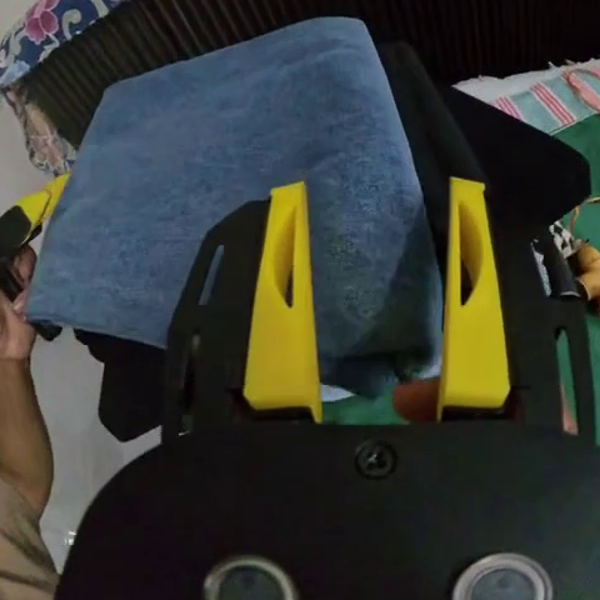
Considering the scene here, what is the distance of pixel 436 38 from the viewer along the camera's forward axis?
1.770 ft

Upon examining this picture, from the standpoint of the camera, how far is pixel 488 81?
585 mm

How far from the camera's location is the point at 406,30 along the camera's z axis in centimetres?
53.1

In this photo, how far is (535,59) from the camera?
0.56 meters

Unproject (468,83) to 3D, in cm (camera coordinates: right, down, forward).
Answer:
(35.7, -46.2, 60.0)

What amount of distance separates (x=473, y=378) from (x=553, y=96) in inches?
29.14

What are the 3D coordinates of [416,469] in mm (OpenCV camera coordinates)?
(16, 27, 52)

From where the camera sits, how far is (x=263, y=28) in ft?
1.75

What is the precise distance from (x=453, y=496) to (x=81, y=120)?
94.5 centimetres

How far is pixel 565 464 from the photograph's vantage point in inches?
1.77

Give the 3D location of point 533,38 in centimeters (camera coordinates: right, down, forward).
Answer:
(51.1, -56.8, 51.4)

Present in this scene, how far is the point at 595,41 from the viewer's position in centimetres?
49.2

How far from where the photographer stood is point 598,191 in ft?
1.20

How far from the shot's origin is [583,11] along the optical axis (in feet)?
1.42
